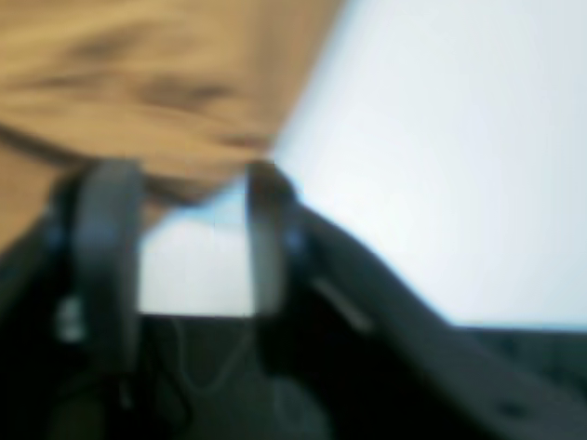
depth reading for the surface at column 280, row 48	22 cm.
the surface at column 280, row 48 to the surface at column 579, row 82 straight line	11 cm.
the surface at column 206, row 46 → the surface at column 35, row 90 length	8 cm.
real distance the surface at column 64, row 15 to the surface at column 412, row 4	15 cm.
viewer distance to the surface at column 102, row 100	21 cm.
